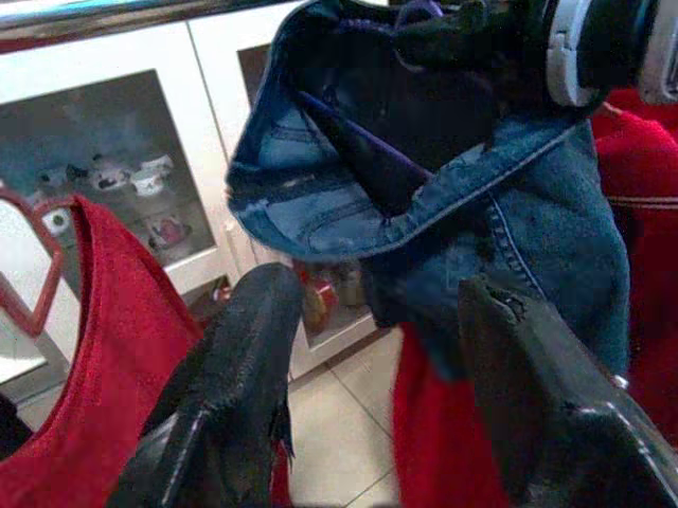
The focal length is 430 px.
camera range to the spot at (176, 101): 26.1 inches
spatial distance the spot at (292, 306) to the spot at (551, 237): 8.5 inches
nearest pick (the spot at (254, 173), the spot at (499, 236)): the spot at (499, 236)
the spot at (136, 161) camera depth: 29.0 inches
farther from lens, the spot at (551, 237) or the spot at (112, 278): the spot at (112, 278)
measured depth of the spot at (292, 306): 3.6 inches
